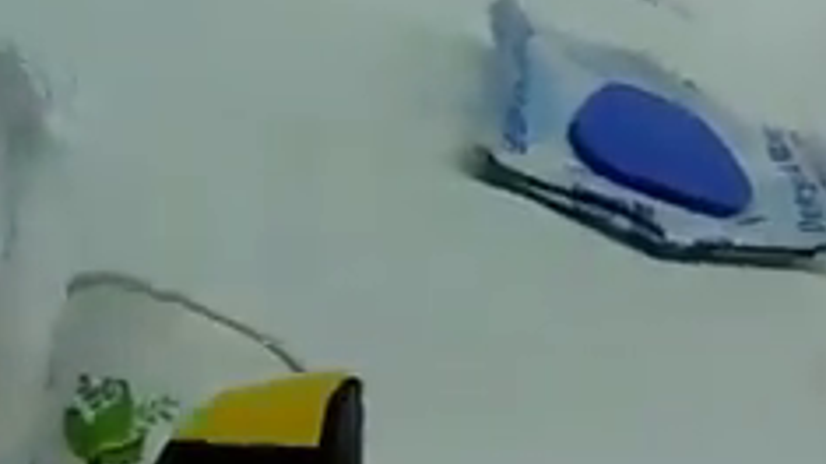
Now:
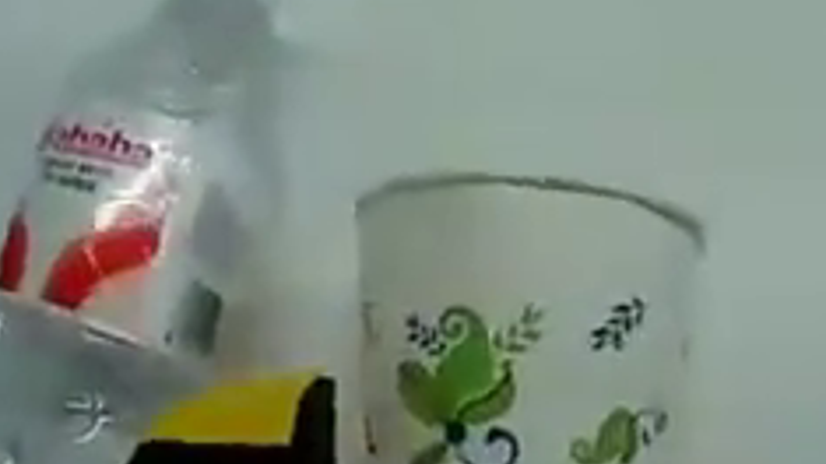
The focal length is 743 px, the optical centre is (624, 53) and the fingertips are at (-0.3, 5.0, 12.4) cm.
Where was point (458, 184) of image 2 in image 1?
[149, 293]
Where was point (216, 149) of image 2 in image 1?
out of view
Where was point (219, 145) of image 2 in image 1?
out of view
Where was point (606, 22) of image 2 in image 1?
[307, 213]
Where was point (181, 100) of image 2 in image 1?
out of view
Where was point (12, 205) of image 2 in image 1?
out of view
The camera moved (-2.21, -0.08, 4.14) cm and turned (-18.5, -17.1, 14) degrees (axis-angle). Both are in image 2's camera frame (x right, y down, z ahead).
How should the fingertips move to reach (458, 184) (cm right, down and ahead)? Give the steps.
Same point in image 1: (149, 293)
Lens distortion: too large to triangulate
Depth by eye: about 13.0 cm
Right of the camera = (x - centre x) * depth / focal length = (458 - 624) * 13.0 / 743 = -2.9 cm
Down from the camera = (y - centre y) * depth / focal length = (184 - 53) * 13.0 / 743 = 2.3 cm
Offset = (right, down, depth) - fingertips = (-2.9, 2.3, 13.0) - (-0.3, 5.0, 12.4) = (-2.6, -2.7, 0.6) cm
Would closing now pinch that exact spot? no
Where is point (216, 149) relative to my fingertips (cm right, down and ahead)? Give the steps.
Same point in image 1: out of view, so can't triangulate
Depth by eye: about 14.0 cm
Right of the camera: about -8.7 cm
Down from the camera: about 2.0 cm
Offset = (right, down, depth) - fingertips = (-8.7, 2.0, 14.0) - (-0.3, 5.0, 12.4) = (-8.4, -3.0, 1.6) cm
Would closing now pinch that exact spot? no
